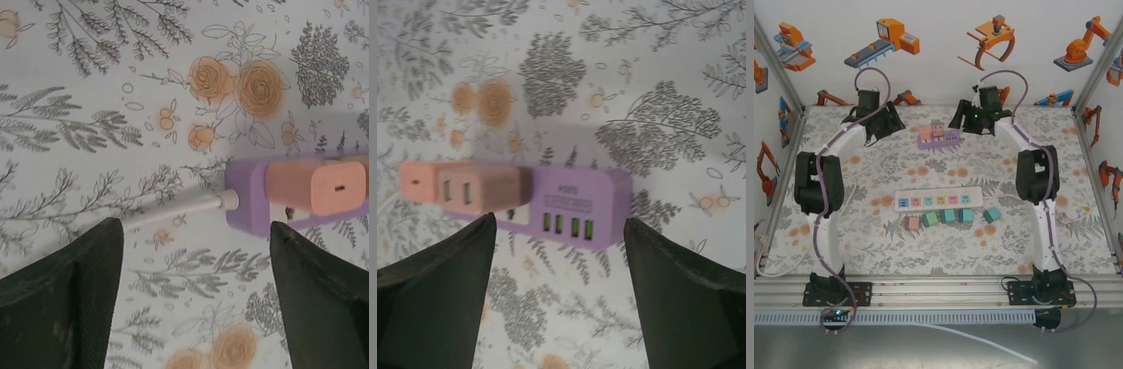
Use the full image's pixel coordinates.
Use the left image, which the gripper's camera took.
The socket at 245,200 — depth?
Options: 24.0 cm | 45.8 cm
24.0 cm
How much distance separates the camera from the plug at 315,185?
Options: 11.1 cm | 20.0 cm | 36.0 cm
20.0 cm
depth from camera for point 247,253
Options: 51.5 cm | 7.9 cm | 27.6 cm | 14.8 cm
27.6 cm
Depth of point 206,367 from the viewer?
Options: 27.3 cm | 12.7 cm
27.3 cm
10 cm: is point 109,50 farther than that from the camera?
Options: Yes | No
Yes
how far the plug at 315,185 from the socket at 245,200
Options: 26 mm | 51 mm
51 mm
